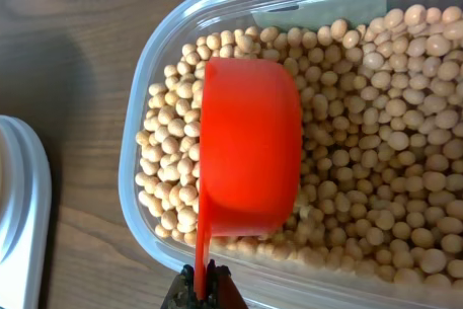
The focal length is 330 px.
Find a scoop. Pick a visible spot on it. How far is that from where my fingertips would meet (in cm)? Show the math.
Where the fingertips would meet: at (191, 301), depth ≈ 9.5 cm
Scoop: at (250, 128), depth ≈ 8.9 cm
Ahead = object depth − fingertip depth = 8.9 − 9.5 = -0.6 cm
Right of the fingertips ≈ 1.6 cm
Down from the fingertips ≈ -4.9 cm
Total distance = √(ahead² + right² + down²) = √((-0.6)² + 1.6² + (-4.9)²) = 5.2 cm
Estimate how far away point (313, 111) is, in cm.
12.5
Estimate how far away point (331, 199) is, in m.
0.12
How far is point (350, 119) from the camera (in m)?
0.12
